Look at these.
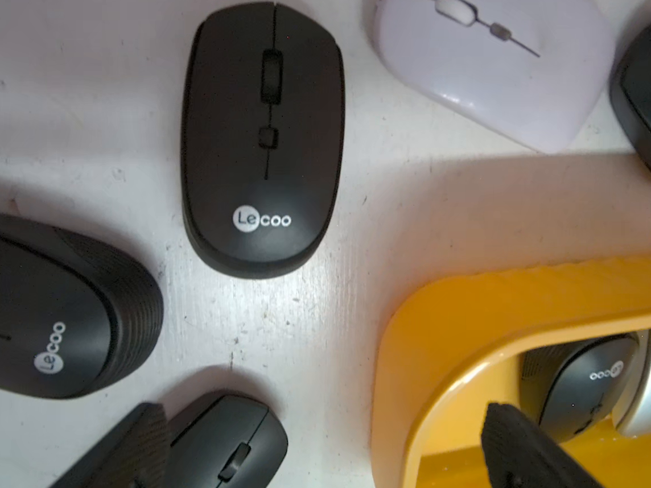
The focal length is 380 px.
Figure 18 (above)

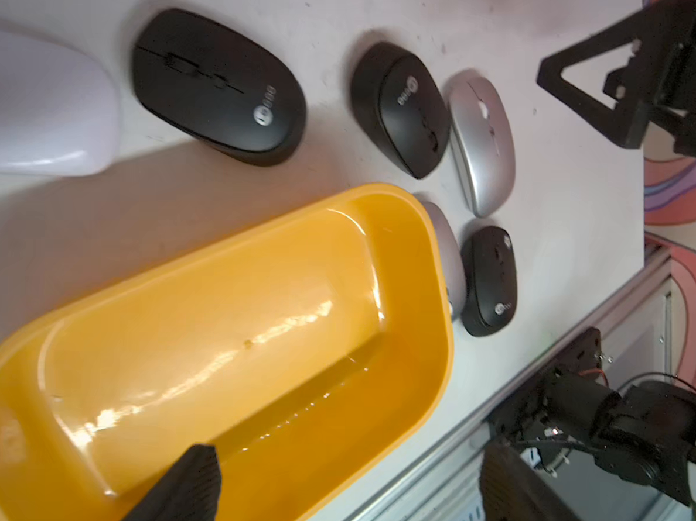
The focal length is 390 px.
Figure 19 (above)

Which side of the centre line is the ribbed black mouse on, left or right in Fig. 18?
left

